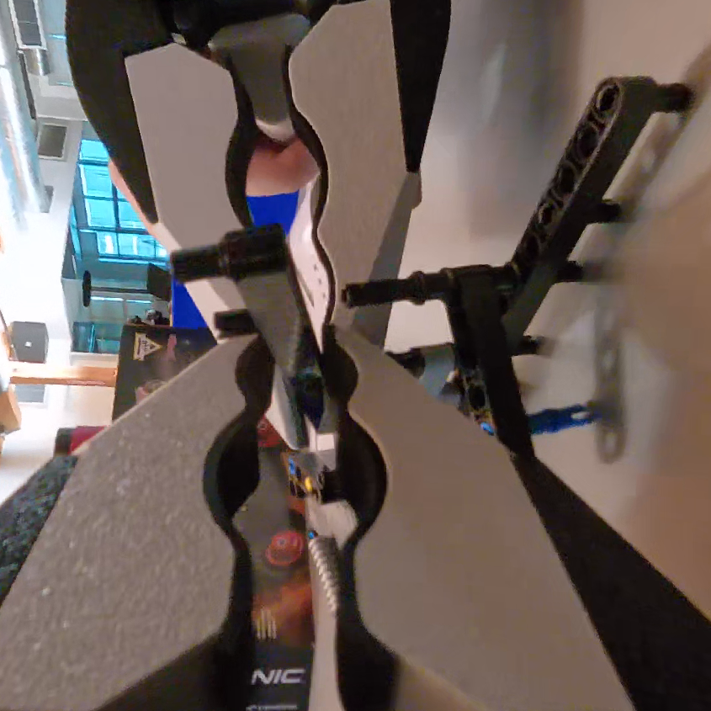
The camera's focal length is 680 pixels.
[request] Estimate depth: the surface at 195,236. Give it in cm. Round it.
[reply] 16cm
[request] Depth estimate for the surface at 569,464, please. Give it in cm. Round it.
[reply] 16cm
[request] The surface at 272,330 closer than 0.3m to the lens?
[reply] Yep
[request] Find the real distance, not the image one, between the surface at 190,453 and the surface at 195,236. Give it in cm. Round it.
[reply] 8cm
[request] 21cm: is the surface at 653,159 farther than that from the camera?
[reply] Nope
